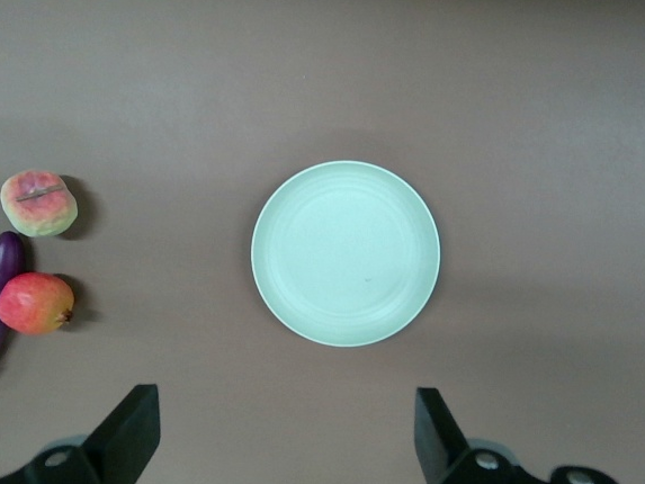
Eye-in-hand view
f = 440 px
Find the distance between the green plate at <346, 254> and the camera. Give it in inches. Reply in plain English.
Answer:
By my estimate, the green plate at <346, 254> is 21.6 inches from the camera.
What's the length of the vector from the point at <269, 449> to the green plate at <346, 254> (inches)? Reply in plain English.
Answer:
A straight line from the point at <269, 449> to the green plate at <346, 254> would be 11.5 inches long.
Give me the range from the camera to the point at <269, 449>. Give it in inches. Reply in plain English.
Answer:
Relative to the camera, the point at <269, 449> sits at a depth of 23.5 inches.
If I'm looking through this camera, how far away is the point at <406, 9> (inches)? Reply in plain English.
Answer:
The depth of the point at <406, 9> is 20.0 inches.
Find the distance between the point at <306, 186> and the camera. Give it in inches. Reply in plain English.
Answer:
Measured from the camera, the point at <306, 186> is 20.8 inches away.
Is the point at <65, 349> set back farther from the camera than the point at <316, 2>?
Answer:
Yes
Camera distance of the point at <519, 302> (inches)? Reply in plain English.
Answer:
The camera sees the point at <519, 302> at a depth of 21.6 inches.
Is it more than 60 inches from the camera to the point at <127, 367>?
Answer:
No
